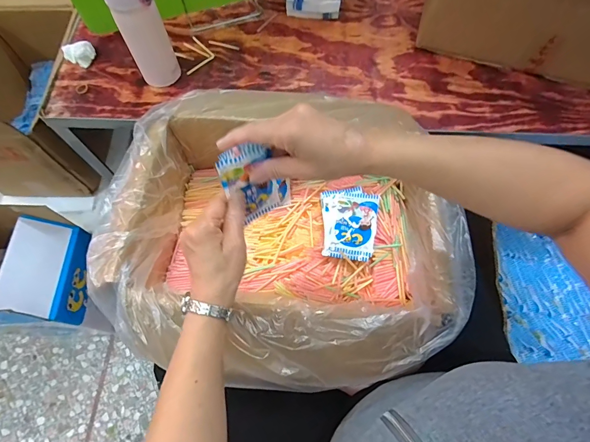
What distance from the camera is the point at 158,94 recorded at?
2.046ft

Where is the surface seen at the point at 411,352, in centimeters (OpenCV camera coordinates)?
(12.9, 14.5, 37.4)

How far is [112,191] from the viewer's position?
50.0 cm

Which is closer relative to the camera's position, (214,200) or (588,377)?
(588,377)

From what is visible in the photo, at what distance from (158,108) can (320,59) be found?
33.5 centimetres

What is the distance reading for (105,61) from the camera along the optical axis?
66.0 cm

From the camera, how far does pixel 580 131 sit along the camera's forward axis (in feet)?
1.998

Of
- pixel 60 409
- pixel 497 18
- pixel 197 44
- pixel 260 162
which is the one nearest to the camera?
pixel 260 162

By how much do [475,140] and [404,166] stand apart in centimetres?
6.2

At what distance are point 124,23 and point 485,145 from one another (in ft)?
1.764

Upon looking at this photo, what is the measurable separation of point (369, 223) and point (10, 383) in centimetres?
118.6

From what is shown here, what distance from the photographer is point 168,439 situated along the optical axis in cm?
27.4

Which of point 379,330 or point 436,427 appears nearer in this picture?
point 436,427

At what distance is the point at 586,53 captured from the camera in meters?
0.701

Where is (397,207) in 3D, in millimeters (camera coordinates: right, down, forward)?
(169, -23, 560)

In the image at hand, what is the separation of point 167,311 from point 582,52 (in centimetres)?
92.6

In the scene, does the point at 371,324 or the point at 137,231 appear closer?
the point at 371,324

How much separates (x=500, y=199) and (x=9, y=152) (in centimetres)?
93.6

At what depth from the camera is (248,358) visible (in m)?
0.378

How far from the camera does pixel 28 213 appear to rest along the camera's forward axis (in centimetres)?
74.7

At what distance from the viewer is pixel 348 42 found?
26.85 inches

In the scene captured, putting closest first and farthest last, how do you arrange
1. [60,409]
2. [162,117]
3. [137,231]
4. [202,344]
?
1. [202,344]
2. [137,231]
3. [162,117]
4. [60,409]

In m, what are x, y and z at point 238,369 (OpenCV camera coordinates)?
(-0.066, 0.173, 0.393)
